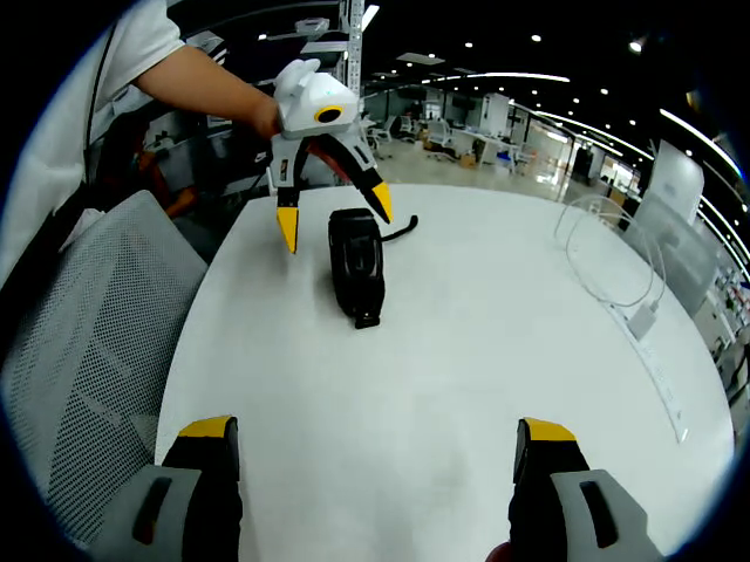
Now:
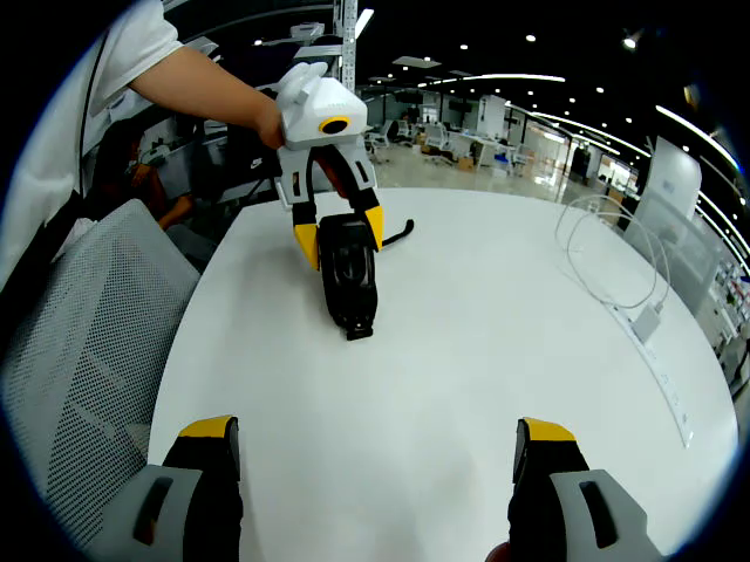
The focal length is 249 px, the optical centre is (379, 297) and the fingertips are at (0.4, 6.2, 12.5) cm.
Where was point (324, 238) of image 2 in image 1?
[335, 230]
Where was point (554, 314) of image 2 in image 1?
[552, 310]
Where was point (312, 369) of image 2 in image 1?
[319, 358]
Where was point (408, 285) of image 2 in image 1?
[412, 279]
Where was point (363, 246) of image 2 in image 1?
[373, 239]
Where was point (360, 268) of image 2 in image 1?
[369, 260]
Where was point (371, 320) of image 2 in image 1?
[378, 310]
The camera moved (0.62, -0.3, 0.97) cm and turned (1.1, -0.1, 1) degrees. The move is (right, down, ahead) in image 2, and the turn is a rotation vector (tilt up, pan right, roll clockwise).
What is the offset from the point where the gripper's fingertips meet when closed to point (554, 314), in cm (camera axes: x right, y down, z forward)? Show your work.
Match in image 1: (552, 310)
Lens distortion: too large to triangulate
Depth by eye ≈ 23.7 cm
Right of the camera ≈ 20.5 cm
Down from the camera ≈ 1.9 cm
Offset = (right, down, depth) - fingertips = (20.5, 1.9, 23.7) - (0.4, 6.2, 12.5) = (20.1, -4.3, 11.2) cm
Between the fingers? no
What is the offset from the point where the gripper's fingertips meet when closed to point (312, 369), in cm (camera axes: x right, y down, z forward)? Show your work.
Match in image 1: (319, 358)
Lens distortion: small
Corrected for the turn = (319, 358) rotated by (-1.1, 0.1, -1) degrees = (320, 364)
Parallax in x = 320 - 312 = 8 px, too small to triangulate
Depth by eye ≈ 19.4 cm
Right of the camera ≈ -5.5 cm
Down from the camera ≈ 5.9 cm
Offset = (right, down, depth) - fingertips = (-5.5, 5.9, 19.4) - (0.4, 6.2, 12.5) = (-5.9, -0.3, 6.9) cm
Between the fingers? no
